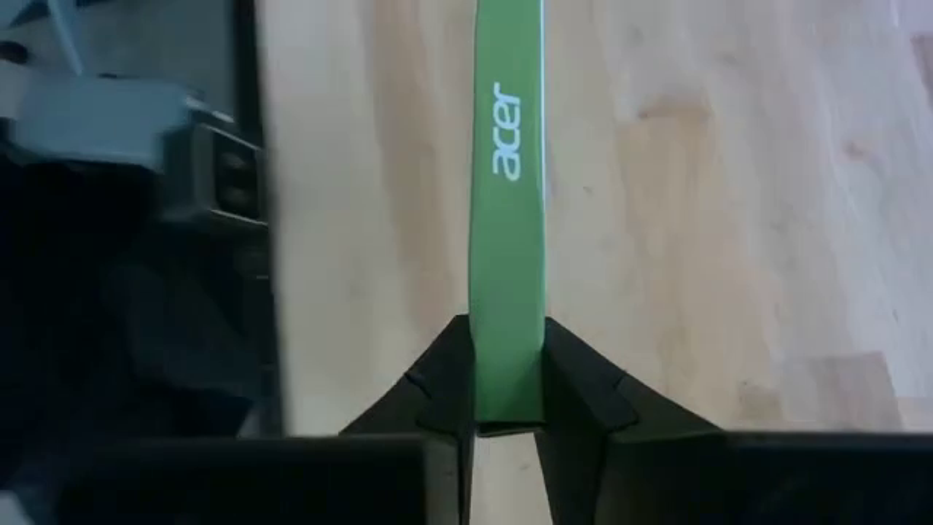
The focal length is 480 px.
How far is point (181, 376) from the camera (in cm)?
23.8
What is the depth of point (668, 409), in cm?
6.5
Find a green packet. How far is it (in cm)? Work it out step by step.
Position in the image: (506, 206)
Endpoints: (471, 212), (543, 212)
Size in pixels = 543 - 471 = 72 px
Actual size ≈ 1.5 cm
Depth = focal length × actual size / size in pixels = 480 × 1.5 / 72 = 10.0 cm
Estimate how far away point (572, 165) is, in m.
0.234
